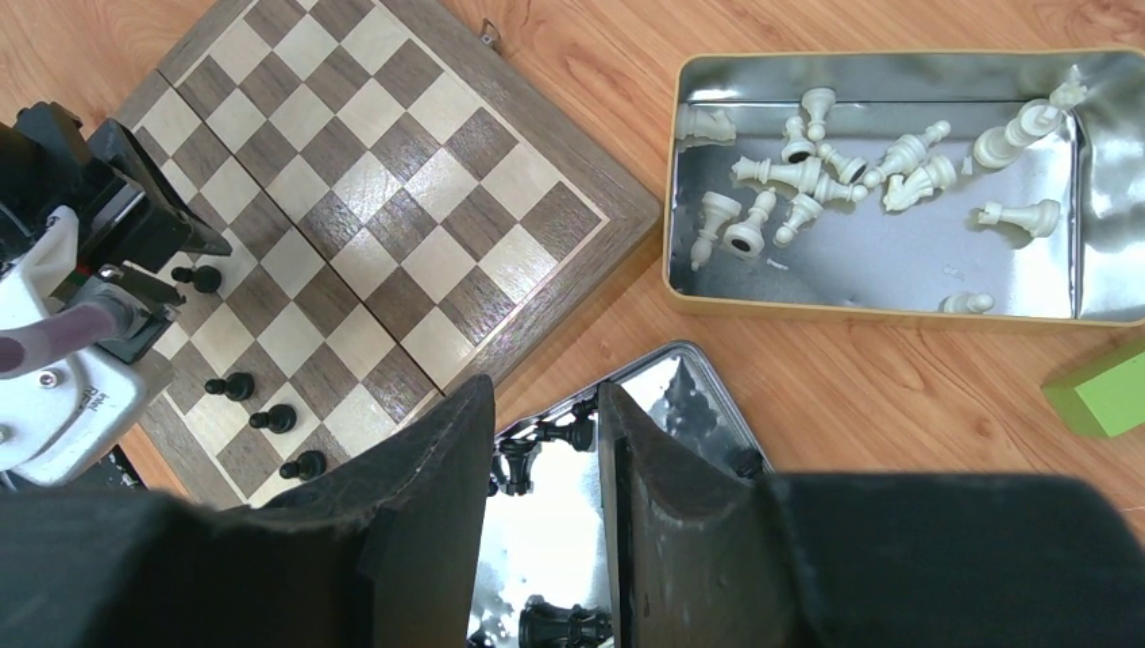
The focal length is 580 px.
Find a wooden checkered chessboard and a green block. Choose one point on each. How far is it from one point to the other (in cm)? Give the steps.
Wooden checkered chessboard: pixel (403, 219), depth: about 30.7 cm
Green block: pixel (1095, 397), depth: about 23.9 cm
Gap in the image plane: about 31.9 cm
Depth gap = 30.7 - 23.9 = 6.8 cm
Distance = sqrt(gap in the image plane^2 + depth gap^2) = sqrt(31.9^2 + 6.8^2) = 32.6 cm
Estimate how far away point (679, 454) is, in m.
0.093
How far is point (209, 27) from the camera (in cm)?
34.4
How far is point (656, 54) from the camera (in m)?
0.318
